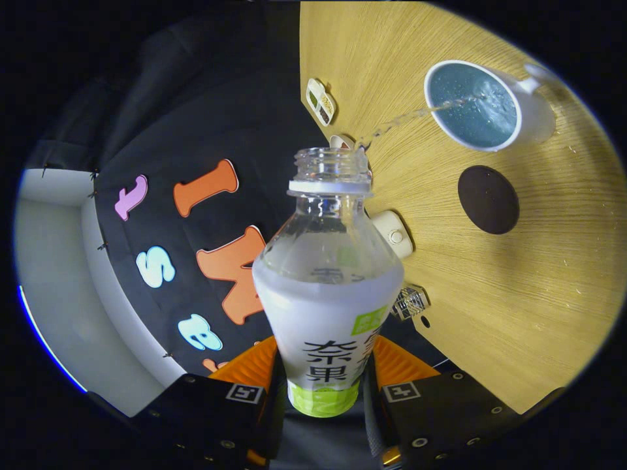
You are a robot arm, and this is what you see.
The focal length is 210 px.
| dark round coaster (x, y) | column 488, row 199 |
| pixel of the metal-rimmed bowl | Not visible. |
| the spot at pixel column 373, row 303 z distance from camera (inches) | 2.6 |
